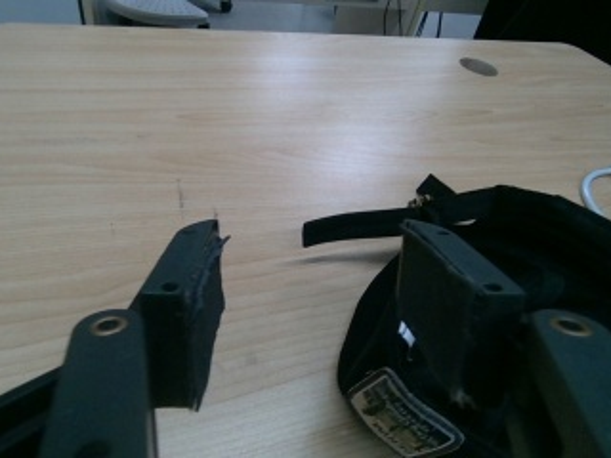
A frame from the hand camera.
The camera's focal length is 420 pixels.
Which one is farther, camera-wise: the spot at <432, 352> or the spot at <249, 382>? Farther: the spot at <249, 382>
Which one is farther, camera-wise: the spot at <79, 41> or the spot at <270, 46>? Farther: the spot at <270, 46>
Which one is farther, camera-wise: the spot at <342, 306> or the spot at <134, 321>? Farther: the spot at <342, 306>
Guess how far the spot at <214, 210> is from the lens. Somewhere near 26.6 cm.
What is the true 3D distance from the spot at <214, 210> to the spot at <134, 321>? About 20.5 cm apart.
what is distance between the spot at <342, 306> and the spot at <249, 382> roughly 7.0 cm
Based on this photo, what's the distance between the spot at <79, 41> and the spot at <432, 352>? About 44.5 cm apart.
